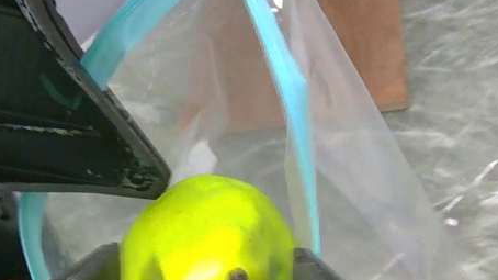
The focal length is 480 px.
**Question:** How far would my fingertips travel in a straight line to get to the fruit near 209,267 (inches)?
**Answer:** 0.2 inches

